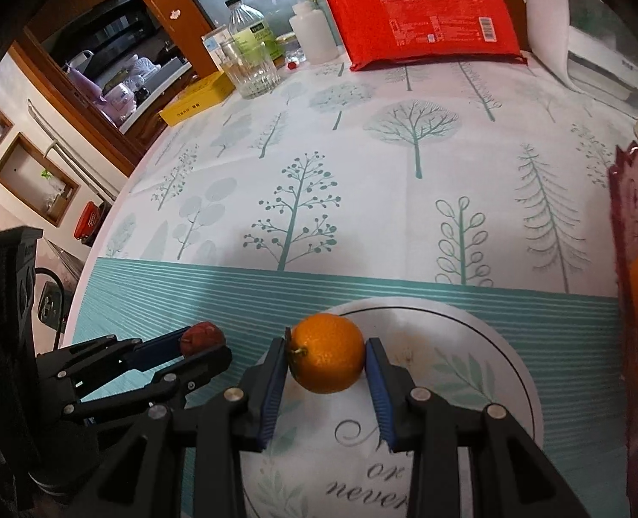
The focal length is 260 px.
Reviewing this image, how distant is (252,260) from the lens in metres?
0.205

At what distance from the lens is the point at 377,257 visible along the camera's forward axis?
17.0cm

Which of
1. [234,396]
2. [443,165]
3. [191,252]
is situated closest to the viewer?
[234,396]

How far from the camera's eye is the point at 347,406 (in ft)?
0.436

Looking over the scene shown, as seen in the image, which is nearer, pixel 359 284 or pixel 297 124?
pixel 359 284

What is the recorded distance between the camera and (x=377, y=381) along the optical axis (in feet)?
0.294

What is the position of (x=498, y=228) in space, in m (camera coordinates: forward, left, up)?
(0.149, -0.123, 0.023)

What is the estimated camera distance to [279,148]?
0.871 ft

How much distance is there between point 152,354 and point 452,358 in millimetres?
186

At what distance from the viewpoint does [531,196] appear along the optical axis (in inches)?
5.86

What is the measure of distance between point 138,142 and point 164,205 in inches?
44.38

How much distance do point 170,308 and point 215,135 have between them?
273 mm

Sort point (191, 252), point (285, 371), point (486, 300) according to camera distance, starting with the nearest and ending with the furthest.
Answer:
point (285, 371) → point (486, 300) → point (191, 252)

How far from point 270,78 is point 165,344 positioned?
0.421 meters

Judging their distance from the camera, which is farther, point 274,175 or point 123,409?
point 274,175

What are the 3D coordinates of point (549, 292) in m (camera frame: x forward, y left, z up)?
(0.117, -0.148, -0.018)

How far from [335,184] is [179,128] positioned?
1.488 feet

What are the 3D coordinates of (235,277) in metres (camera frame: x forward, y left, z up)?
(0.202, 0.067, -0.015)

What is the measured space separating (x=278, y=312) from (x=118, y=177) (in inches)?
56.34

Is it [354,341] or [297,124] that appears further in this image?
[297,124]

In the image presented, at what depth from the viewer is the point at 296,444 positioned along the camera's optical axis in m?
0.130

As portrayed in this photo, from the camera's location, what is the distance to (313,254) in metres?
0.188

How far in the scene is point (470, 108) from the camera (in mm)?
210
